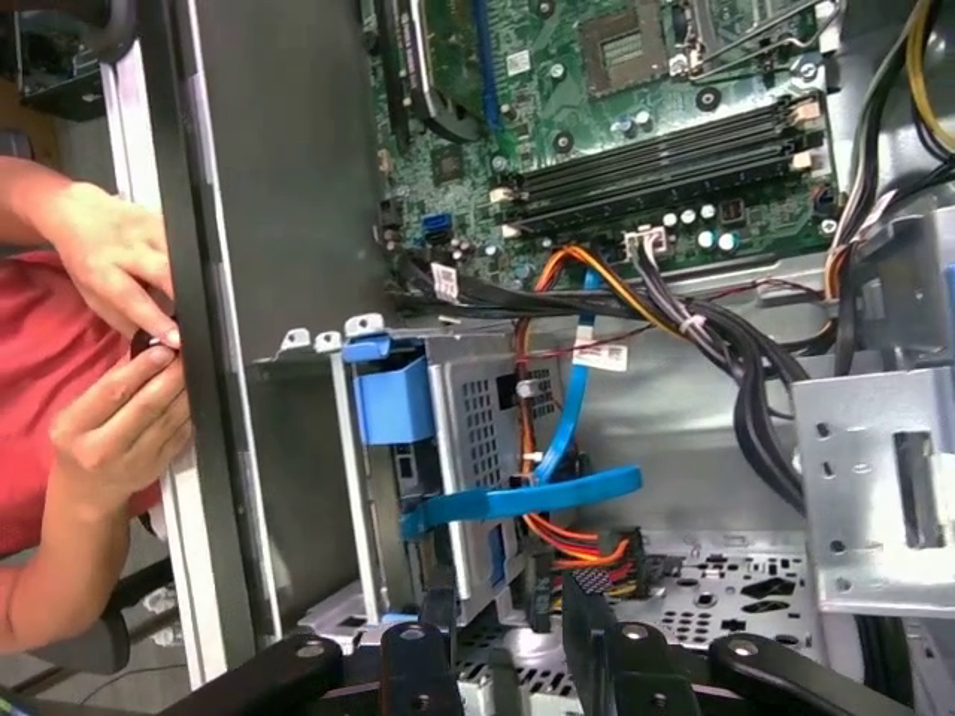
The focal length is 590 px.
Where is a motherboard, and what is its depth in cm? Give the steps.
Pixel: (545, 126)
Edges: (379, 143), (827, 143)
Apparent size = 827 - 379 = 448 px
Real size ≈ 24.9 cm
Distance from the camera = focal length · real size / apparent size = 590 · 24.9 / 448 = 32.8 cm
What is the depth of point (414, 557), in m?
0.22
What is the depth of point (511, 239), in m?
0.34
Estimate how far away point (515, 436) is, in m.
0.28
